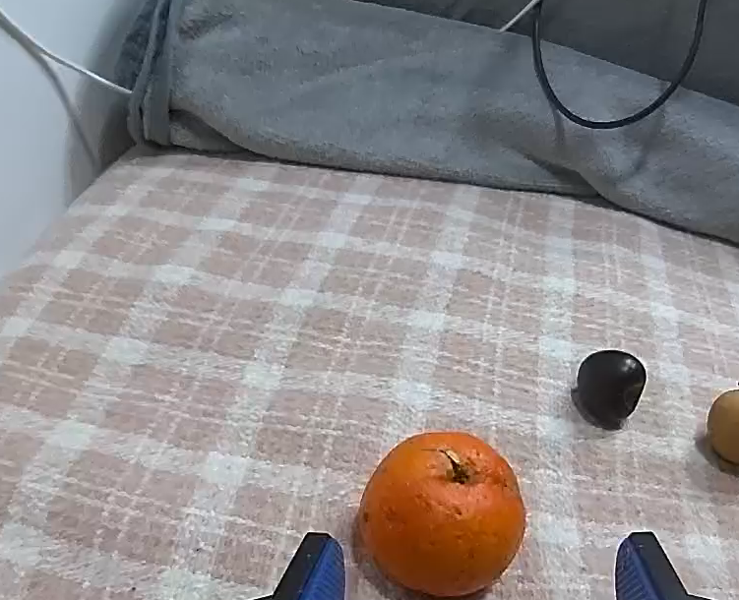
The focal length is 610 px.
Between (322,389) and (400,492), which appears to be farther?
(322,389)

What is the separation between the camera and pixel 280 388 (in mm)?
188

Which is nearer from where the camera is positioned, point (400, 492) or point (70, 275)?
point (400, 492)

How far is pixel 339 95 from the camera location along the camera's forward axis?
297 millimetres

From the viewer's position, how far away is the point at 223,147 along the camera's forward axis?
0.301 m

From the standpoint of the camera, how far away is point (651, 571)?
0.288 ft

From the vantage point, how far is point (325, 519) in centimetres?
15.2

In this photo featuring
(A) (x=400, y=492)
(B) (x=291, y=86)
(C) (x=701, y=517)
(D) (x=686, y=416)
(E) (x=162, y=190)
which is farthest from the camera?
(B) (x=291, y=86)

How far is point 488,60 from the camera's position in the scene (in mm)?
300

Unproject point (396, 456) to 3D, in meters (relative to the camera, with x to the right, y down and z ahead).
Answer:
(0.006, 0.037, 0.140)

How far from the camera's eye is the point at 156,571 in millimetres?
135

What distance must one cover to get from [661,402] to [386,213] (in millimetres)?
144

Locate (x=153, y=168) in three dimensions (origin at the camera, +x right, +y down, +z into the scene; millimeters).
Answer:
(-111, -68, 290)

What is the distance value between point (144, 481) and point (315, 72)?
0.723 feet

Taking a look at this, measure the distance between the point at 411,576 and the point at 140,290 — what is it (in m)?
0.148

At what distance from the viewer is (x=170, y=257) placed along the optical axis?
234mm

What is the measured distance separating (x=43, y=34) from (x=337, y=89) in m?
0.151

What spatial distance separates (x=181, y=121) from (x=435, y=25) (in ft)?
0.466

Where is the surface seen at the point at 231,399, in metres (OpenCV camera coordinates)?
(-0.043, 0.030, 0.182)

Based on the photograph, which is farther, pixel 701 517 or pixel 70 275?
pixel 70 275

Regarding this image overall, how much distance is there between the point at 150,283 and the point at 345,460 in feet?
0.355

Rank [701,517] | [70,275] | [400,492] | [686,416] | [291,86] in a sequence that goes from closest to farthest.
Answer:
[400,492] < [701,517] < [686,416] < [70,275] < [291,86]

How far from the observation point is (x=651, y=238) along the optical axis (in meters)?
0.288
